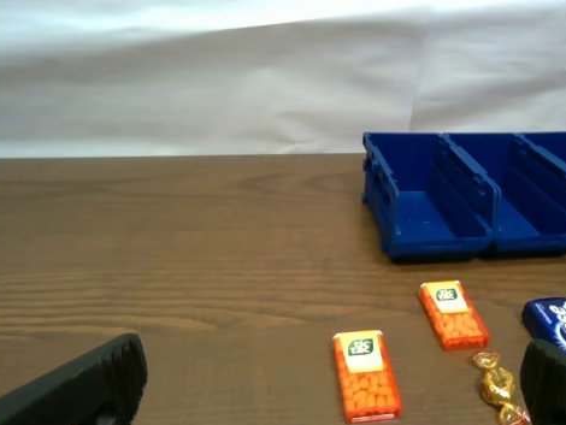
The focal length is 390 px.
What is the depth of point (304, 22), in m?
0.515
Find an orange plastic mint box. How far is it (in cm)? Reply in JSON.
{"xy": [366, 381], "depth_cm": 26.7}
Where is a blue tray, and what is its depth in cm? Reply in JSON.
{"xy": [471, 193], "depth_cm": 39.7}
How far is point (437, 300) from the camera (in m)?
0.335
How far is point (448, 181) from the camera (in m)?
0.444
